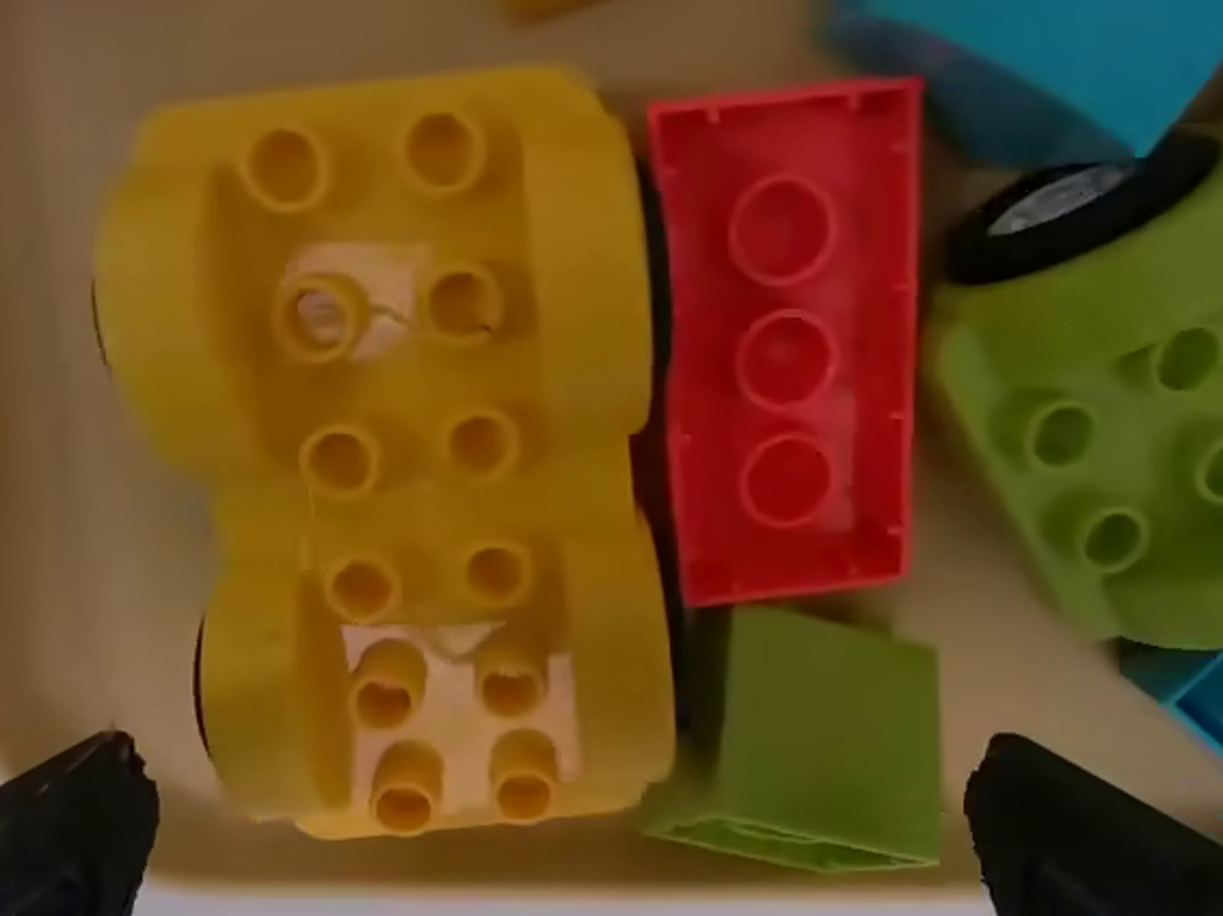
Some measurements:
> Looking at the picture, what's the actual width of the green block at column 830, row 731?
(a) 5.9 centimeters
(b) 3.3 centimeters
(b)
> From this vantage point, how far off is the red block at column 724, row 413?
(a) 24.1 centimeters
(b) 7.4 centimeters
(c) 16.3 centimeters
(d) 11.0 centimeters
(d)
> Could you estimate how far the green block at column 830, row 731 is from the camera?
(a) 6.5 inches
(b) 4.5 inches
(b)
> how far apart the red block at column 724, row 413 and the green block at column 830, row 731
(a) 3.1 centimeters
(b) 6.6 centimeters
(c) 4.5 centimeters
(c)
